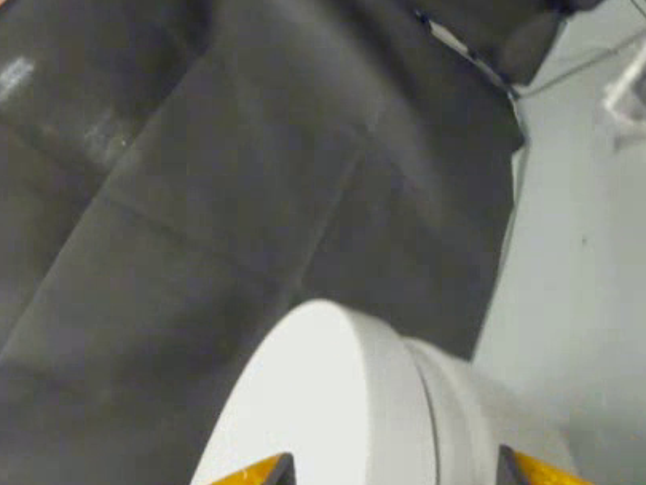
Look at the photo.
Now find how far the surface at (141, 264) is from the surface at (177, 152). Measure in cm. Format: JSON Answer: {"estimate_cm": 21.4}
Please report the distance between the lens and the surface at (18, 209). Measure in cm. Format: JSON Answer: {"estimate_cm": 66.9}
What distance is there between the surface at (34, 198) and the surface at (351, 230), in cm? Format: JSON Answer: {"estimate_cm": 53.6}
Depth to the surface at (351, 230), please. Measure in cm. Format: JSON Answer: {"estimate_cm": 92.3}
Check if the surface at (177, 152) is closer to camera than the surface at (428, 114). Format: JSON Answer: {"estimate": true}
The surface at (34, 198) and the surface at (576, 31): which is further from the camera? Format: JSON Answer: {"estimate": "surface at (576, 31)"}
